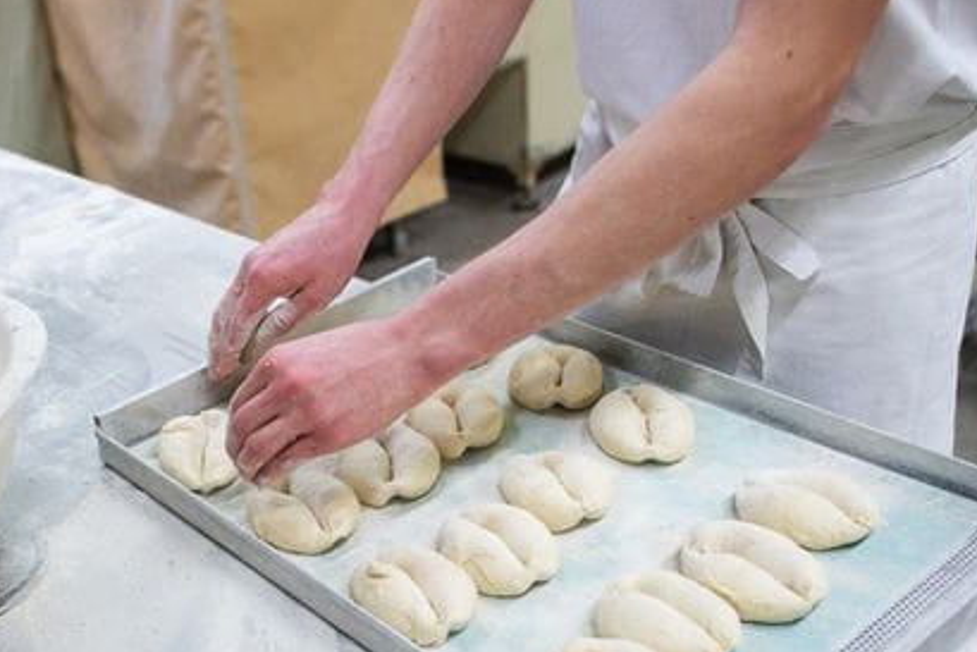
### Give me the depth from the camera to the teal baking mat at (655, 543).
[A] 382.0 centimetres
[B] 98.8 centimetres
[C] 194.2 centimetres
B

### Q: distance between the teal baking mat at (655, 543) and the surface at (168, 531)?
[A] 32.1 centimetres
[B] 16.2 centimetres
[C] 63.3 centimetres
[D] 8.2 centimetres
A

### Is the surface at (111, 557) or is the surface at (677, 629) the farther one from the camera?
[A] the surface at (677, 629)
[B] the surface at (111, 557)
B

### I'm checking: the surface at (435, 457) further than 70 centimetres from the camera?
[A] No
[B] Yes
B

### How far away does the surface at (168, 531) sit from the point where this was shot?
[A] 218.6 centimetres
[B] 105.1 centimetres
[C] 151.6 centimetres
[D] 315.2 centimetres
B

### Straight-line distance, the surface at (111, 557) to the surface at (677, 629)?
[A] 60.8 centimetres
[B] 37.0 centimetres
B

